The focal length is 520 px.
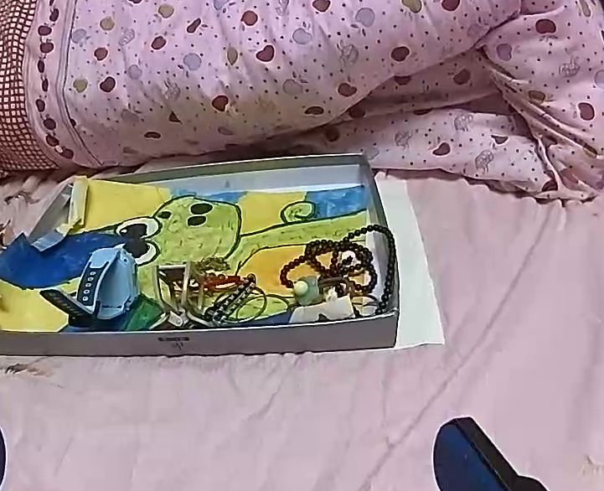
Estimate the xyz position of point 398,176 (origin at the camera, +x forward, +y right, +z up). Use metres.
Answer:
(0.582, 0.111, 0.079)

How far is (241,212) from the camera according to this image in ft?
1.762

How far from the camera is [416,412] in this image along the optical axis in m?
0.321

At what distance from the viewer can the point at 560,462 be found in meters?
0.266

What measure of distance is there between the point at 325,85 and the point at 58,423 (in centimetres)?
39.8

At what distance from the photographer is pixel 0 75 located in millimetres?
555

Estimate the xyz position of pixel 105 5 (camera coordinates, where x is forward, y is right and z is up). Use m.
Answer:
(0.554, -0.230, 0.301)

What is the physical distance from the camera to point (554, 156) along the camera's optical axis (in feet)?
1.586

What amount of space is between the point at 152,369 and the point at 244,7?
1.253ft

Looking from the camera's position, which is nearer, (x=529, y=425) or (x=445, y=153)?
(x=529, y=425)

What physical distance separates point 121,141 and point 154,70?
11.1cm

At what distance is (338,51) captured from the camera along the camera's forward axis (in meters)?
0.482

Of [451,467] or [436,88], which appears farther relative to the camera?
[436,88]

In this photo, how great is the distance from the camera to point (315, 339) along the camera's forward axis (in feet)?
1.206

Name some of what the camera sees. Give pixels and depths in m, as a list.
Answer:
- shallow grey tray (194,343): 0.369 m
- rolled pink spotted quilt (295,35): 0.485 m
- blue watch (106,286): 0.410 m

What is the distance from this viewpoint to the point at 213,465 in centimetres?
30.0

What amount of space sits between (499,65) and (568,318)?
0.907 ft
